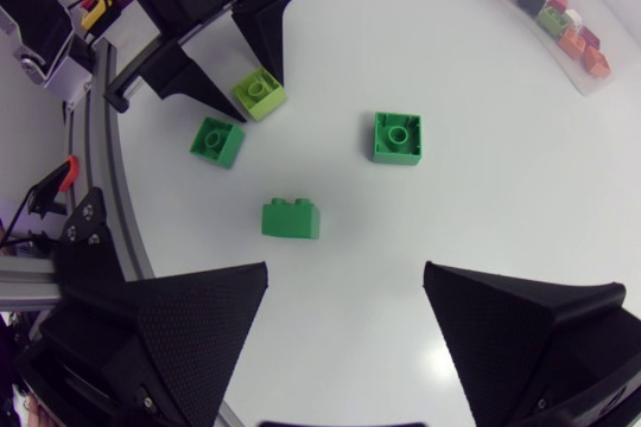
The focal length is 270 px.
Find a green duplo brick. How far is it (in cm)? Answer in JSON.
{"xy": [290, 220], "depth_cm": 16.0}
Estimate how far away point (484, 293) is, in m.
0.063
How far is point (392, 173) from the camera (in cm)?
19.4
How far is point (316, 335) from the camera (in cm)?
17.6
